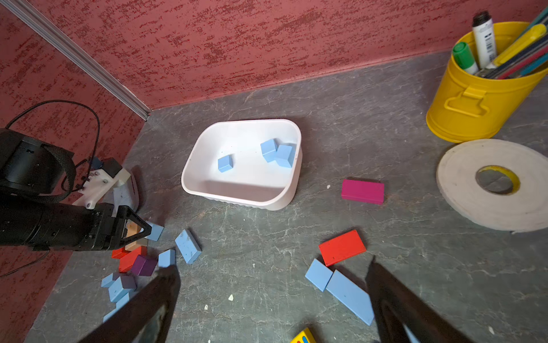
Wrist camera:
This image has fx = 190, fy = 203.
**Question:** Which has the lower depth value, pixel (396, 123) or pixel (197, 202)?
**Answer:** pixel (396, 123)

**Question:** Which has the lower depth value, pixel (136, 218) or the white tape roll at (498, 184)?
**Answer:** the white tape roll at (498, 184)

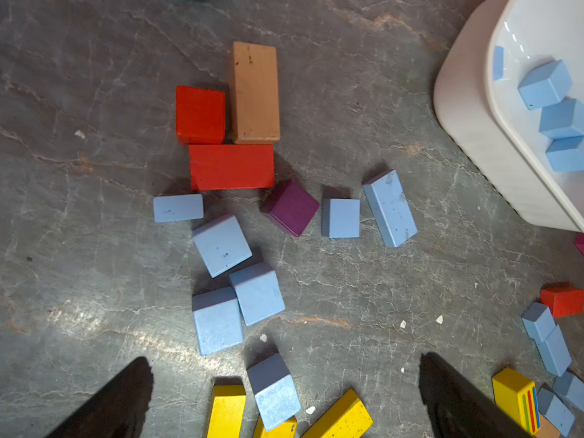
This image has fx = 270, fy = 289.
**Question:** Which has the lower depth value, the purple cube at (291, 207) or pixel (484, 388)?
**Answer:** the purple cube at (291, 207)

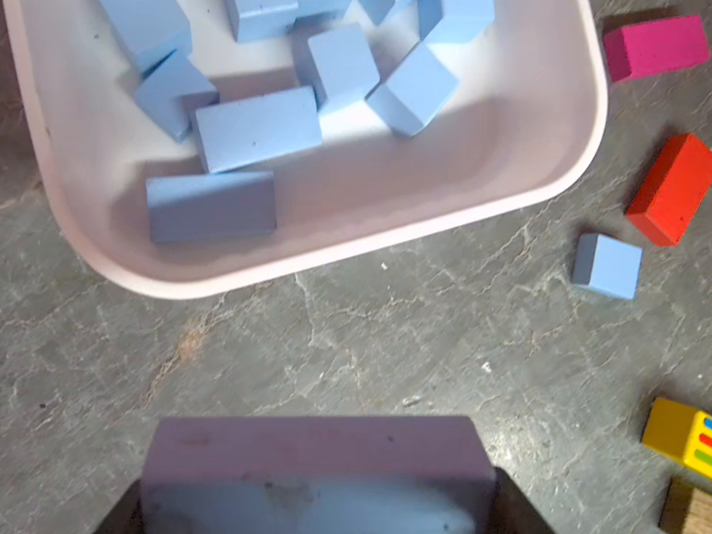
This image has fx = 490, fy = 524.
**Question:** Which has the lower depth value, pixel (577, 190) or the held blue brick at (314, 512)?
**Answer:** the held blue brick at (314, 512)

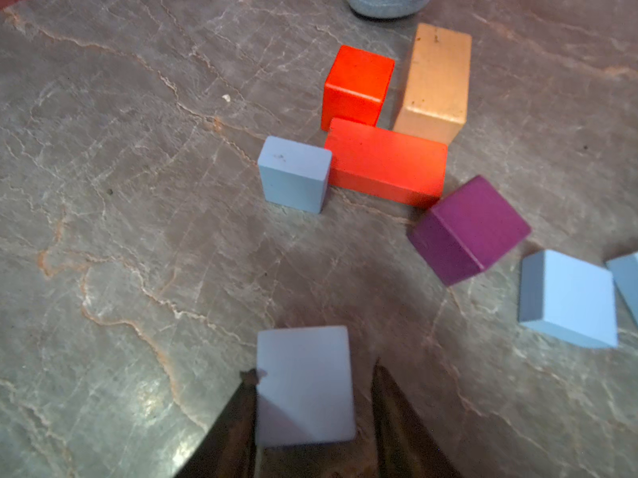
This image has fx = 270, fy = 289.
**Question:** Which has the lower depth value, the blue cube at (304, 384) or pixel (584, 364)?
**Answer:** the blue cube at (304, 384)

